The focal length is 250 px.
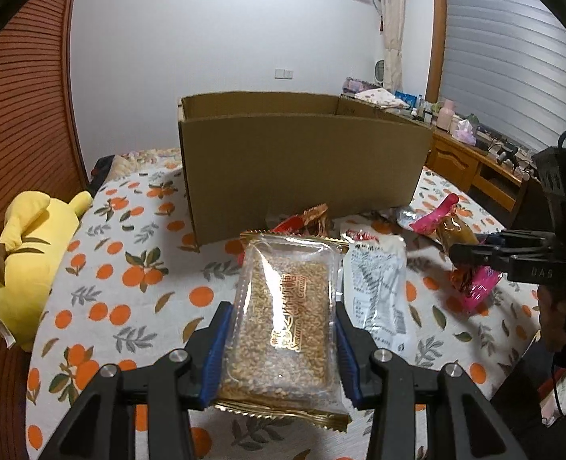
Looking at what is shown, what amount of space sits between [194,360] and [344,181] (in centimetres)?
23.3

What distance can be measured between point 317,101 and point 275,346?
17.63 inches

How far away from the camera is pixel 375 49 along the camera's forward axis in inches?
75.32

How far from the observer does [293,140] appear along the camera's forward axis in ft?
0.674

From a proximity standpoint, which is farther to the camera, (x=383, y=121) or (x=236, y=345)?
(x=383, y=121)

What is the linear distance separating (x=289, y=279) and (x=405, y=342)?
10.8 centimetres

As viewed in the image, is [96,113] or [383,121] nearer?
[383,121]

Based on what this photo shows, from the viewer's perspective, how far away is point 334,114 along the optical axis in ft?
1.480

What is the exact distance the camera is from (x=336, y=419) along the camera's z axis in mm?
75

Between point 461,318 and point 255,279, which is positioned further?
point 461,318

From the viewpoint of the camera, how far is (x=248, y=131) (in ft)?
0.610

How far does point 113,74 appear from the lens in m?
1.299

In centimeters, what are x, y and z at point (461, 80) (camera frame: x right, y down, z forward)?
(138.5, -119.9, 127.8)

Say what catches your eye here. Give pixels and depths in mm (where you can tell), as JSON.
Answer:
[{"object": "orange-fruit print cover", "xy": [124, 283], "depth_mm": 188}, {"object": "slatted wooden door", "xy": [12, 98]}, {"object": "pink snack", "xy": [475, 287], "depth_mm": 182}, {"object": "open cardboard box", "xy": [305, 167], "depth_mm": 229}, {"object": "yellow plush toy", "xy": [32, 255]}]

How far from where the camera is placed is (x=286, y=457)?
0.095 m

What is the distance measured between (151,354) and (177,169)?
0.330 m

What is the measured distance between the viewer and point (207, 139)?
0.177 metres

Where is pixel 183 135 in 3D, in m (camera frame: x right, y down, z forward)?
(-0.075, -0.073, 0.168)
